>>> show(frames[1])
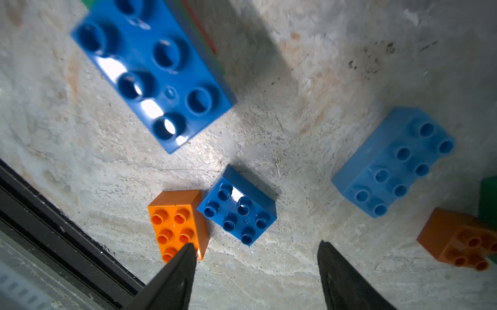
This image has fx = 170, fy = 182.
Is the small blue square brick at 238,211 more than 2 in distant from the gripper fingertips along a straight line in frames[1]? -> no
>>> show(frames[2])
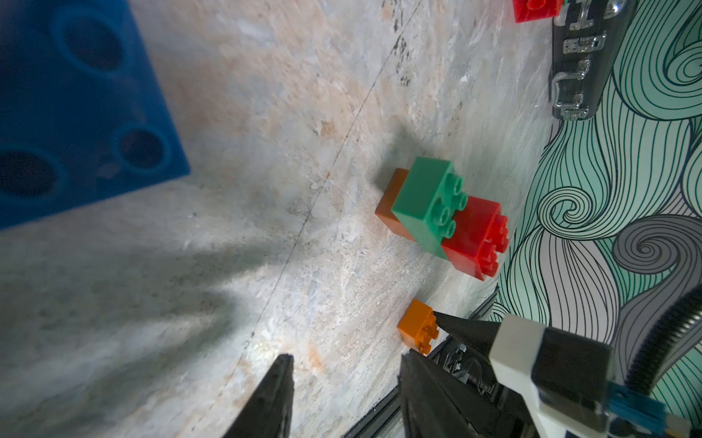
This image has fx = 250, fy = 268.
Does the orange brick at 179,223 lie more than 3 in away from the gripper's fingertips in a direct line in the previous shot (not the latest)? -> no
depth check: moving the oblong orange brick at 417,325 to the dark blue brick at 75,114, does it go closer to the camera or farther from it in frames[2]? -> closer
